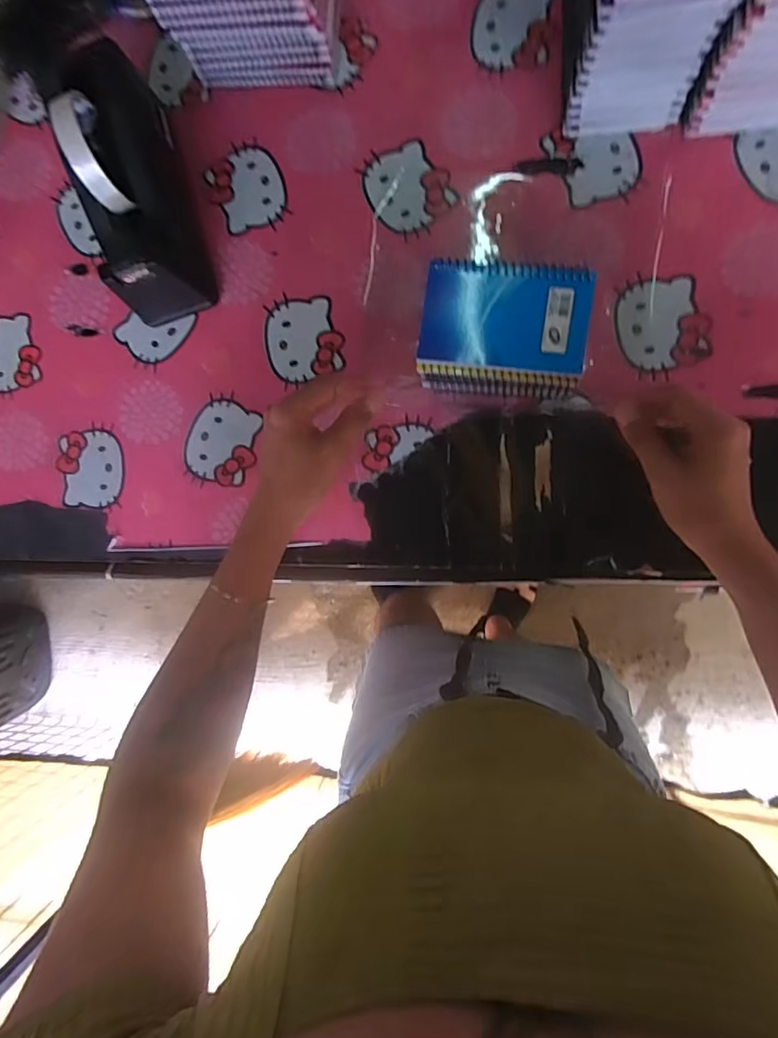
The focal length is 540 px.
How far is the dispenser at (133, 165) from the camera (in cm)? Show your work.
Edges: (82, 44), (174, 321)
Actual size ≈ 25.6 cm
Apparent size = √((174 - 82)² + (321 - 44)²) = 292 px
Depth = focal length × actual size / apparent size = 540 × 25.6 / 292 = 47.3 cm
